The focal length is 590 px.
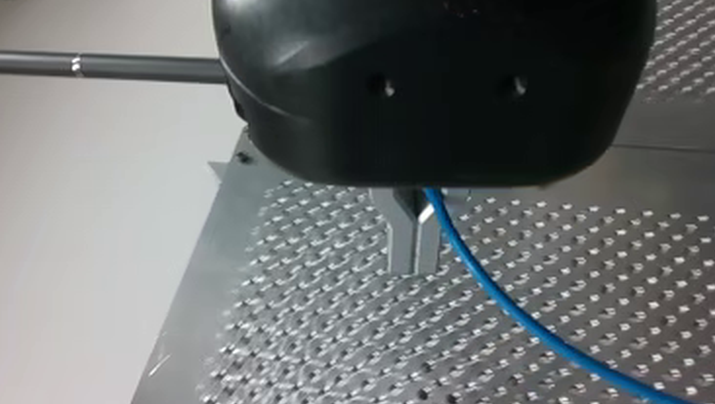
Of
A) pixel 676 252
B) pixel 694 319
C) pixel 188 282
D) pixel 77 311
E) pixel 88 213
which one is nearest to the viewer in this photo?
pixel 694 319

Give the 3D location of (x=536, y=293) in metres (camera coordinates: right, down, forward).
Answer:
(0.134, 0.069, 0.439)

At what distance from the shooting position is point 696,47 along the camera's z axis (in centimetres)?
55.5

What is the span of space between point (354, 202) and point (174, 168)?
21.2 centimetres

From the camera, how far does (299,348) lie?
0.439 metres

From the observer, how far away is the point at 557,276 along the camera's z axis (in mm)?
441

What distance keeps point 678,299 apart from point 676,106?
0.627 ft

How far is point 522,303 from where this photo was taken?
17.07 inches

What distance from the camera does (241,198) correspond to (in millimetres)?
534

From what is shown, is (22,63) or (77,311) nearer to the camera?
(77,311)

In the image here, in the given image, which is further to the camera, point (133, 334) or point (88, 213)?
point (88, 213)

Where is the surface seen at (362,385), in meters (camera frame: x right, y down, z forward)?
(0.003, 0.130, 0.415)

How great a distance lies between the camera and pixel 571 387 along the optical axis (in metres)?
0.393

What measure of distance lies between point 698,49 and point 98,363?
1.966 feet

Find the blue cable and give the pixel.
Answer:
(526, 321)

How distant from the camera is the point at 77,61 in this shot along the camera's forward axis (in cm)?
72.2

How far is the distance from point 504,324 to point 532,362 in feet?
0.106

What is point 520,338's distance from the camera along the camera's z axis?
418 mm
